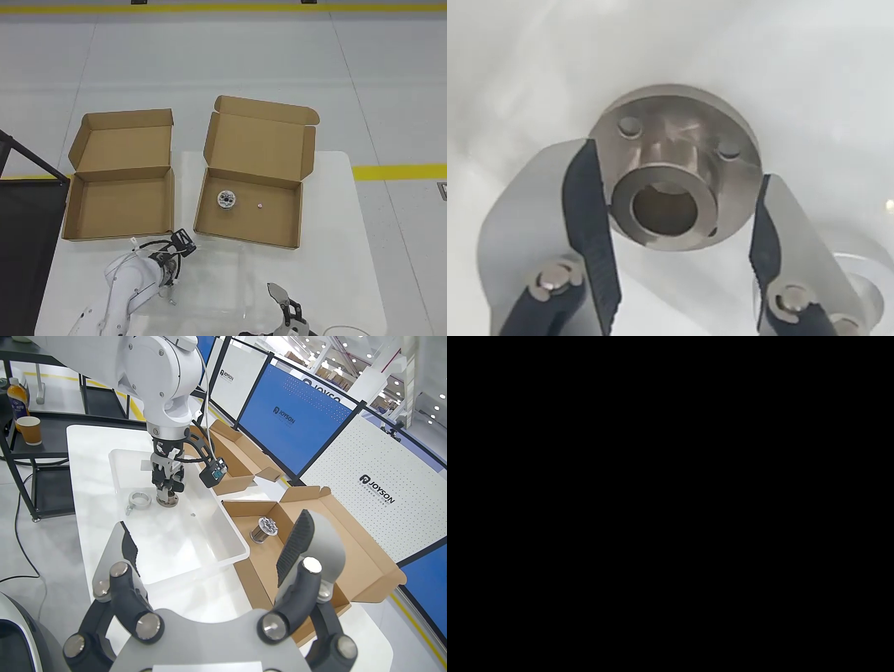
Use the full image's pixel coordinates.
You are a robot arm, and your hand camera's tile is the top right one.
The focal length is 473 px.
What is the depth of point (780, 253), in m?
0.102
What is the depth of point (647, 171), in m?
0.127
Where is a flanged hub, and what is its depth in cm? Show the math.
Position in the image: (669, 130)
Edges: (657, 86), (703, 248)
Size in the image = √((703 − 657)² + (248 − 86)²) = 168 px
Real size ≈ 4.8 cm
Distance = focal length × real size ÷ size in the image = 473 × 4.8 ÷ 168 = 13.5 cm
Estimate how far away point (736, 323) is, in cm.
18.7
